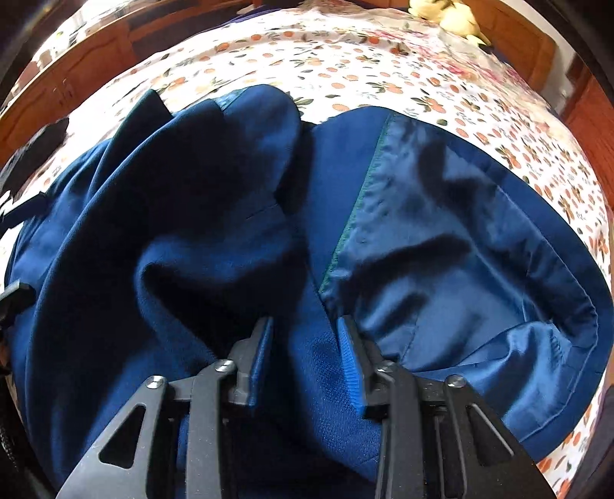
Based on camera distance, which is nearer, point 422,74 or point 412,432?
point 412,432

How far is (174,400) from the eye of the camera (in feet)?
0.201

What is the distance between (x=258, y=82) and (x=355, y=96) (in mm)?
172

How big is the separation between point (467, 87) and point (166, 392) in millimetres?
759

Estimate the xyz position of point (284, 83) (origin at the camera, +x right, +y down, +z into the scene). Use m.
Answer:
(-0.047, -0.305, 0.322)

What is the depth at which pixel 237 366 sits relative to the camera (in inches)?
3.08

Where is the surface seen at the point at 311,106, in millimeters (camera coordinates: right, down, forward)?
(-1, -226, 294)

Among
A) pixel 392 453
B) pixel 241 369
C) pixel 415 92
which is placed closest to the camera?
pixel 392 453

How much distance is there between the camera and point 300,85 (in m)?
0.321

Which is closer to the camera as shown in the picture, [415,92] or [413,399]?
[413,399]

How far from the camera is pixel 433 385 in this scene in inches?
2.75

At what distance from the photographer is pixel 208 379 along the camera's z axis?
6.8cm

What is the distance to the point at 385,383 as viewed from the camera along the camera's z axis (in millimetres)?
72

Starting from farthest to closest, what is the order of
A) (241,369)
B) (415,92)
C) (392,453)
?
(415,92)
(241,369)
(392,453)

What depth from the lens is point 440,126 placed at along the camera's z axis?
288 millimetres

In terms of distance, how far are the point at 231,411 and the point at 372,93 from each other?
44.0 cm

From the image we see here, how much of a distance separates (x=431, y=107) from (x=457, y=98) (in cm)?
12.9

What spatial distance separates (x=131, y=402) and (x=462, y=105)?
23.05 inches

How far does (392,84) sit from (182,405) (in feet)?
1.696

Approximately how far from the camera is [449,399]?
59 mm

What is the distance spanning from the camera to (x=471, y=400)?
55 millimetres

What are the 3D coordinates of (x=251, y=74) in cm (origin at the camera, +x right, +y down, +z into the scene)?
(-11.7, -35.9, 33.9)
